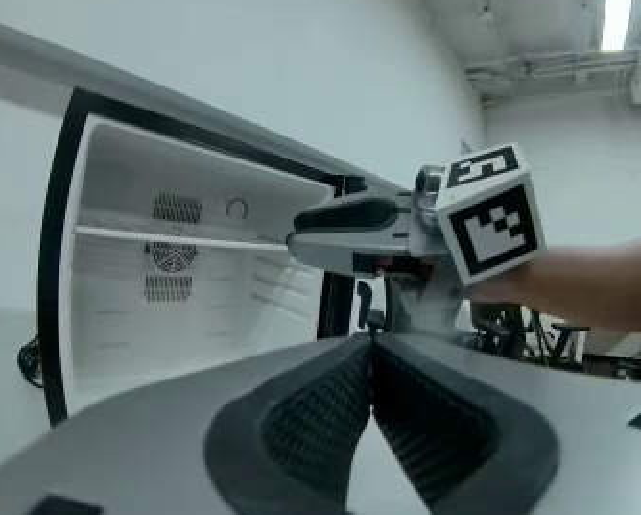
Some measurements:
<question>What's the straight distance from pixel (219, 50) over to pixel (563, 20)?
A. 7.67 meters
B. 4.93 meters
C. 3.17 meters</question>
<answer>C</answer>
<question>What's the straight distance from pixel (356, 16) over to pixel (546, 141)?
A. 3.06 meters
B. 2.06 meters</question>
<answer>A</answer>
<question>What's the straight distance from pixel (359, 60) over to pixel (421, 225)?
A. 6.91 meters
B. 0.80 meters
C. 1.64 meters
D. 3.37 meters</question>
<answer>C</answer>
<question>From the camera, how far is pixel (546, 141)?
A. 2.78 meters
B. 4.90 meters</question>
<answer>A</answer>
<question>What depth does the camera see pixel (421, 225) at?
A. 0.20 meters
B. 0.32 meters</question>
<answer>A</answer>
